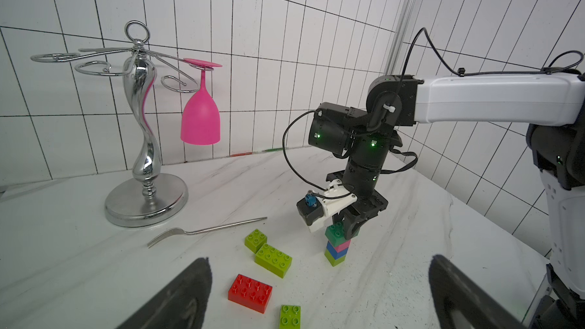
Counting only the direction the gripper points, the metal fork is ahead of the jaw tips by 0.25 m.
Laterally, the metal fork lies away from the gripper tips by 0.27 m to the left.
